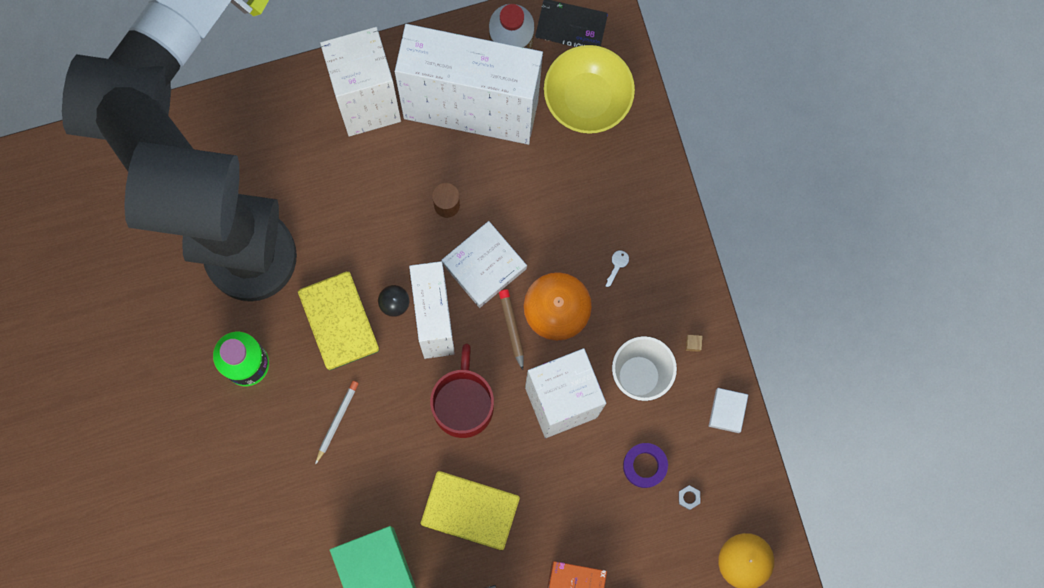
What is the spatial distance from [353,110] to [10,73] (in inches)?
39.73

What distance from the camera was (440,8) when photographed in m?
3.030

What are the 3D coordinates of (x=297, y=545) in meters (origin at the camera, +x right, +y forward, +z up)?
(-0.278, 2.260, -0.311)

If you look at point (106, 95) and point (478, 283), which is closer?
point (106, 95)

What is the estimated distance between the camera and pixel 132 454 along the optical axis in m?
2.275

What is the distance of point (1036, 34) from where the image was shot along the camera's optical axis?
3.038 meters

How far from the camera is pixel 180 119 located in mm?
2341

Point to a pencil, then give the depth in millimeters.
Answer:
(337,419), 2277 millimeters

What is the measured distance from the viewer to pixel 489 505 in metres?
2.238

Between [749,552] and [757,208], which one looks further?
[757,208]

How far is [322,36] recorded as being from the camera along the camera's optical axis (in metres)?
3.019

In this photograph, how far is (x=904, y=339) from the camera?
9.699ft

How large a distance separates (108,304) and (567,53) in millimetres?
662

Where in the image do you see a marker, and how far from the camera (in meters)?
(511, 327), 2.294 meters

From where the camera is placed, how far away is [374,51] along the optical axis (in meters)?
2.157

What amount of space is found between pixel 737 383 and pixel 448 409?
366mm

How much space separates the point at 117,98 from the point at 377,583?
2.159 ft

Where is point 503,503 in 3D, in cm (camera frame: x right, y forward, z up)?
(-2.2, 223.9, -25.7)

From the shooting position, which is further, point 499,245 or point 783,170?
point 783,170
